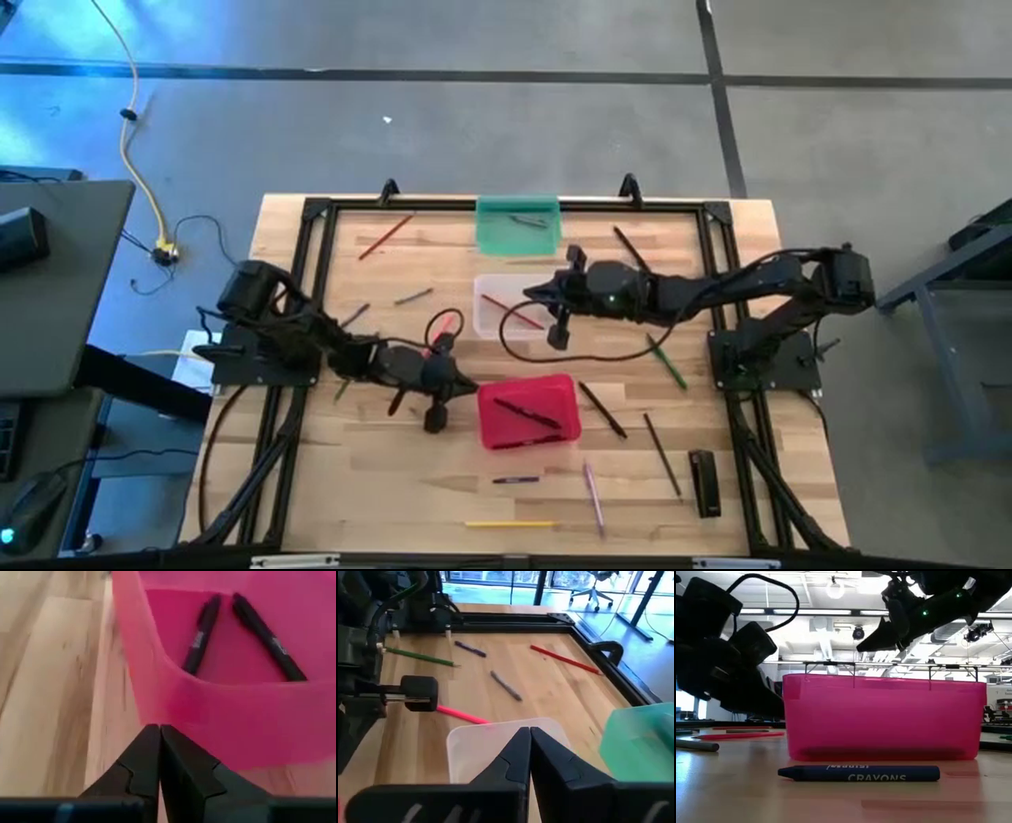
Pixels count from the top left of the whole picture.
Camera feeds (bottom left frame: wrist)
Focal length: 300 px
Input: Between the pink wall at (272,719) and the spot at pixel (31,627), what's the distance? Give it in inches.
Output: 6 in
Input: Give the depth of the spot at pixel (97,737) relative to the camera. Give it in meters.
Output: 0.14 m
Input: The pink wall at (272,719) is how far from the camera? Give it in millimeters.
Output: 117 mm
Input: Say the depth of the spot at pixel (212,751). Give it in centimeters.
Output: 13 cm
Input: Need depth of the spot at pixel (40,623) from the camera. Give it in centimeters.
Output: 20 cm
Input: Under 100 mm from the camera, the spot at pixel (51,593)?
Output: no
